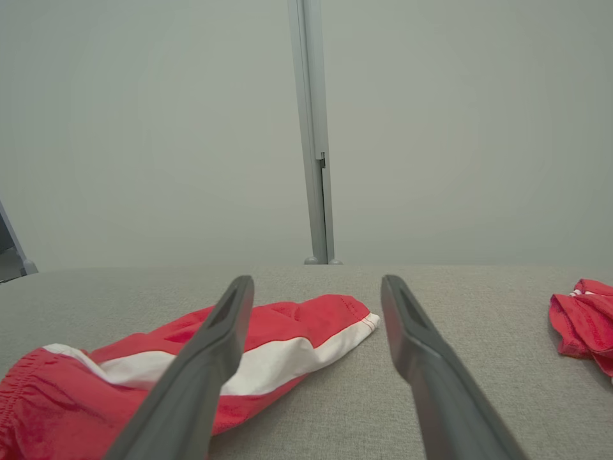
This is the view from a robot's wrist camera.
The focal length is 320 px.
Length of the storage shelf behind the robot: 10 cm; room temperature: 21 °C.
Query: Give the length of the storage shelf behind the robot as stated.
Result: 10 cm
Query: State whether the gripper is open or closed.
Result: Open
Query: Report the point-to-point distance between the garment @ (260, 358) and the surface at (543, 299). (Unit: centimetres)
Result: 32.7
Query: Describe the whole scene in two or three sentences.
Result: Two grey gripper fingers reach in from the bottom over a grey, textured surface. A red piece of clothing with a broad white stripe lies on the left, and a crumpled piece of red fabric sits at the right edge. Behind them are plain pale panels with a grey vertical post between them.
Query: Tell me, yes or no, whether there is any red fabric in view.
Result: Yes
